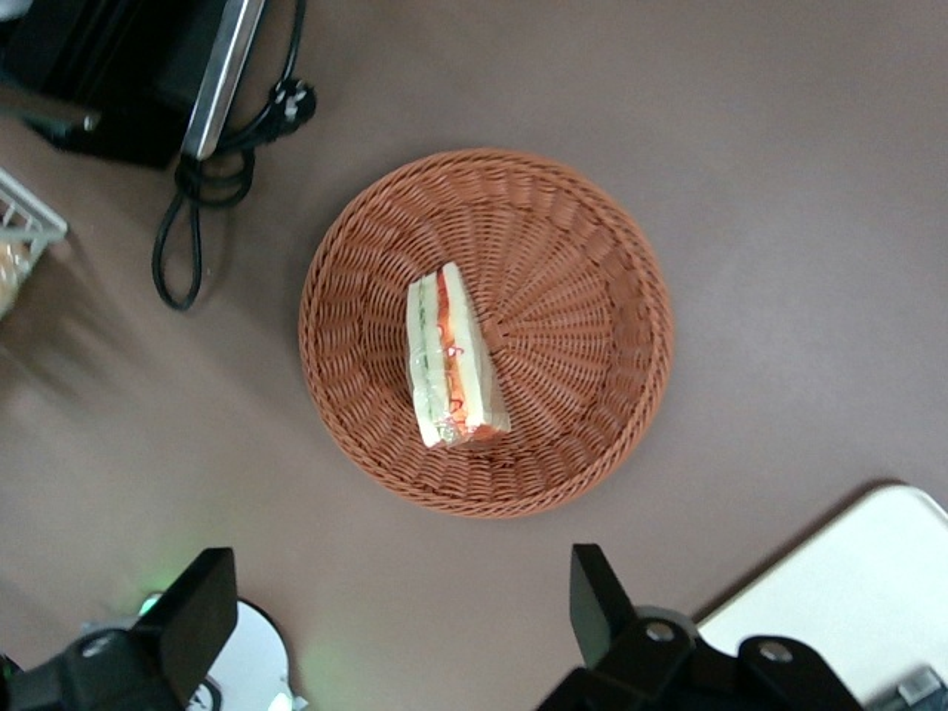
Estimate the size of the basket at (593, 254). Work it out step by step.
Physical span ≈ 29.2 cm
Opposite edges: (336, 218), (633, 447)
Span in pixels = √((633 − 336)² + (447 − 218)²) = 375 px
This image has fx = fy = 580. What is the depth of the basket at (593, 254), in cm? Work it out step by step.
Depth = focal length × physical span ÷ span in pixels = 580 × 29.2 ÷ 375 = 45.2 cm
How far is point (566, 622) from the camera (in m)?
0.555
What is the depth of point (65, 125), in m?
0.376
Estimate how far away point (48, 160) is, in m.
0.515
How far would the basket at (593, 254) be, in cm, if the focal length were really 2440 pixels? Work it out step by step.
Depth = focal length × physical span ÷ span in pixels = 2440 × 29.2 ÷ 375 = 190.0 cm
